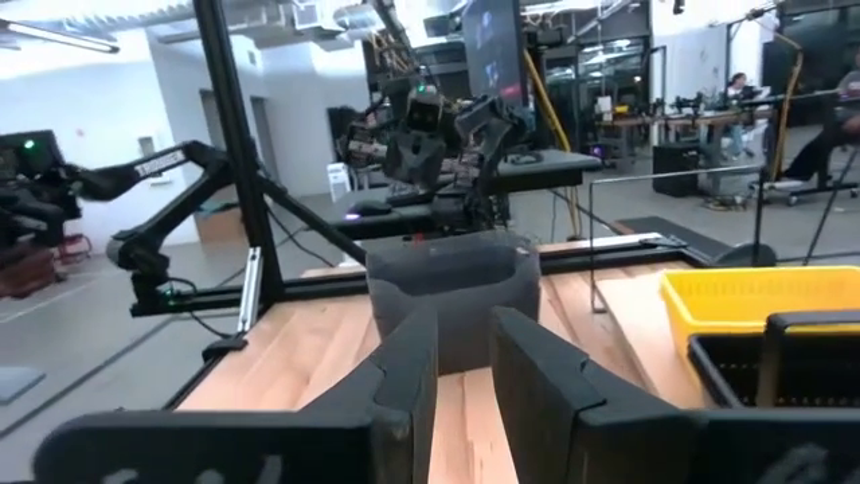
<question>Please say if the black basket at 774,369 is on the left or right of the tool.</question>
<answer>Right.</answer>
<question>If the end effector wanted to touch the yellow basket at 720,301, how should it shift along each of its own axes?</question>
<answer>25.9 cm right, then 13.4 cm down, then 26.0 cm forward.</answer>
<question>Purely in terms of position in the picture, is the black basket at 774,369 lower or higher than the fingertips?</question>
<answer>Lower.</answer>
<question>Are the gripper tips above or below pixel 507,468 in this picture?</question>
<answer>Above.</answer>
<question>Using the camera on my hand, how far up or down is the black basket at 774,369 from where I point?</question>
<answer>5.8 cm down.</answer>
